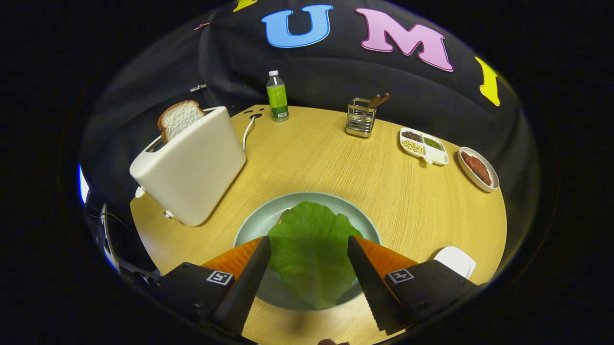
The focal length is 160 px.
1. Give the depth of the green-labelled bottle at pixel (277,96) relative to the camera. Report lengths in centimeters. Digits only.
43.4
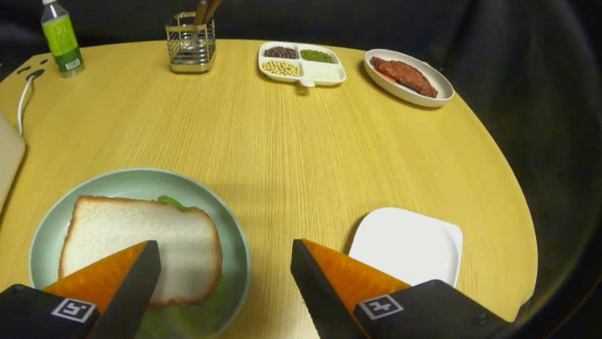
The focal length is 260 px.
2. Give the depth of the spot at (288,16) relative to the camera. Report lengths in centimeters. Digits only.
53.5
